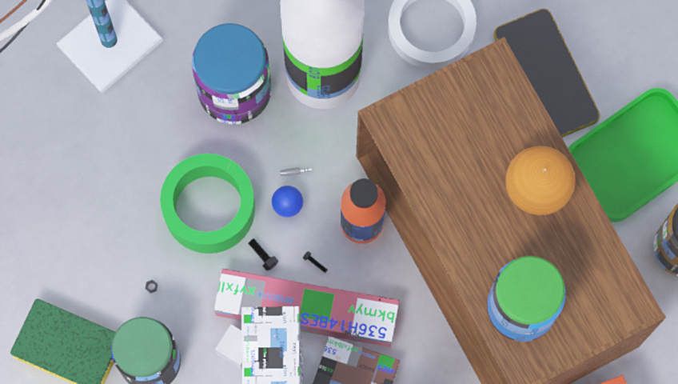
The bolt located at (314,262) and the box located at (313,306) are 0.06 m apart.
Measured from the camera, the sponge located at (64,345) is 2.14 m away.
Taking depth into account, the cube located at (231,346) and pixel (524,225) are 0.36 m apart.
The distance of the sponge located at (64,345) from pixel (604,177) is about 0.64 m.
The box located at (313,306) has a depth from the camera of 2.14 m.
